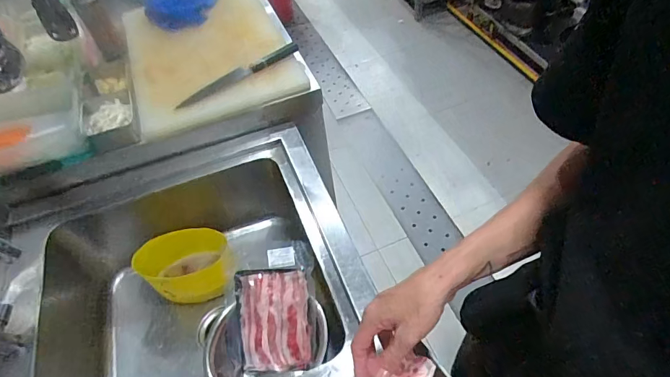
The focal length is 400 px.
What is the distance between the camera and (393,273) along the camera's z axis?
5.174ft

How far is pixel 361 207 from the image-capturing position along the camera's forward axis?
5.555 feet

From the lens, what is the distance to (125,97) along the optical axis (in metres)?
0.953

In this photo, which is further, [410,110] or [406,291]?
[410,110]

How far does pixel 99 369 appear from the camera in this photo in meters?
0.931

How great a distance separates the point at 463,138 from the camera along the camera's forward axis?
1933 mm

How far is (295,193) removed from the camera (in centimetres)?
89.8

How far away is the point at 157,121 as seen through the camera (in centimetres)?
93.0

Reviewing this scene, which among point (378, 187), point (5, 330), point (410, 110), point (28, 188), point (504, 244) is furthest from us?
point (410, 110)

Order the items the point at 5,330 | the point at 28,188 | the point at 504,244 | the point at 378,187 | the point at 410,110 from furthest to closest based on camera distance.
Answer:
the point at 410,110 > the point at 378,187 > the point at 28,188 > the point at 5,330 > the point at 504,244

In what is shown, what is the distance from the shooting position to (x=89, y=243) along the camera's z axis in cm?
94.6

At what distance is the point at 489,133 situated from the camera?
6.348 feet

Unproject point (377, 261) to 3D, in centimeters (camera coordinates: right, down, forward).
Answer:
(16.8, 28.1, 157.3)

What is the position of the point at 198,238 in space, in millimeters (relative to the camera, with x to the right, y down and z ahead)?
(-309, 114, 946)

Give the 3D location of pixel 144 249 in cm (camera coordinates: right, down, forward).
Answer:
(-40.7, 13.0, 89.6)

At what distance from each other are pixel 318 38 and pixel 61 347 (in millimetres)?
2042

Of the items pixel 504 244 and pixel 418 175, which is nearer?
pixel 504 244

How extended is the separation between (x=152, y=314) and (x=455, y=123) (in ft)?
5.168

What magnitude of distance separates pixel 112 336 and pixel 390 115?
1.539m

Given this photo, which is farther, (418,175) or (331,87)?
(331,87)

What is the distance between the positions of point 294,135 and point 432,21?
6.257ft

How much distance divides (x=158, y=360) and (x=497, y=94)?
73.33 inches

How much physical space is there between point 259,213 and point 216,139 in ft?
0.822
